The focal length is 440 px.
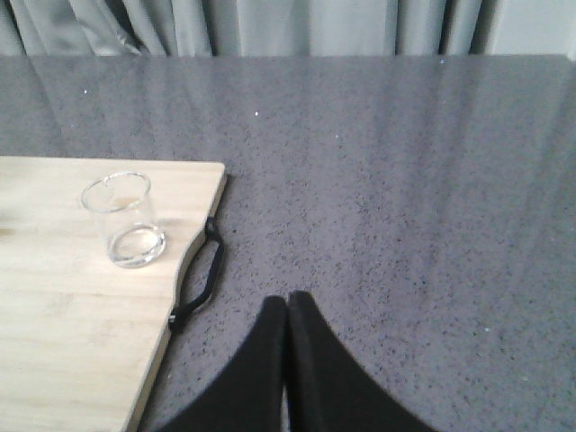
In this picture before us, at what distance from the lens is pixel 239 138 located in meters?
0.533

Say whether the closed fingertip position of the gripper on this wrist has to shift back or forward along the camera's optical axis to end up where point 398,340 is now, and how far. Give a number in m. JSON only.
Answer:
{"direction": "forward", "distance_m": 0.190}

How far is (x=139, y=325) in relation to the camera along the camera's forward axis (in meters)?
0.305

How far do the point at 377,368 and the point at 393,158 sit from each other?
0.841ft

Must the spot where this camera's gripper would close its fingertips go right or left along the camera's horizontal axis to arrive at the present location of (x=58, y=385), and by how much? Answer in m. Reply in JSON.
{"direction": "left", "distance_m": 0.143}

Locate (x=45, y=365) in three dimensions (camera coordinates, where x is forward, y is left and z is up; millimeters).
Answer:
(284, 157, -102)

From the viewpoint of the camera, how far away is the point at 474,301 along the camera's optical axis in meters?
0.331

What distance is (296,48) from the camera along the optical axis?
71.7cm

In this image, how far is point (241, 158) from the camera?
1.631 ft

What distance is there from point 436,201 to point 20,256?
36.9 centimetres

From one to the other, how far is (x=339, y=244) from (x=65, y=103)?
459 millimetres

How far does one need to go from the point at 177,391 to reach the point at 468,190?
319 millimetres

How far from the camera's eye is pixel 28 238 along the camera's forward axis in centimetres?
38.1

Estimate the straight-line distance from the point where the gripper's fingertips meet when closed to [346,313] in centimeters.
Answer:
21.8

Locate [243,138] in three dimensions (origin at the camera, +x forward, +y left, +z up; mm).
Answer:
(533, 58, 83)

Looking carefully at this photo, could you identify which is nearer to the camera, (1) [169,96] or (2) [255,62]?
(1) [169,96]

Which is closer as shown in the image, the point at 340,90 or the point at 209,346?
the point at 209,346

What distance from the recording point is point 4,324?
12.23 inches

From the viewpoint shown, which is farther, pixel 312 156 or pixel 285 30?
pixel 285 30

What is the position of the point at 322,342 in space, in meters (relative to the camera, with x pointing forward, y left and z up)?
(0.087, -0.006, -0.027)

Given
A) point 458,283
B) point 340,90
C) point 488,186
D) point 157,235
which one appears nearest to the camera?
point 458,283

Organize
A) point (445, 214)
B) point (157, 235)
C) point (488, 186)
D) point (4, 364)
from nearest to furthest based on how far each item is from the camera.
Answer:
point (4, 364), point (157, 235), point (445, 214), point (488, 186)

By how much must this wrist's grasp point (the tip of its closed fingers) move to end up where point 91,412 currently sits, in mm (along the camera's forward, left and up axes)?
(141, 117, -88)

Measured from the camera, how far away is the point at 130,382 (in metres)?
0.272

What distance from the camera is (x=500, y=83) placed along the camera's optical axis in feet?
2.014

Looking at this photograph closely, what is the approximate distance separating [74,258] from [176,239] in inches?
3.20

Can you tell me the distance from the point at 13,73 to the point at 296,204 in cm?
56.3
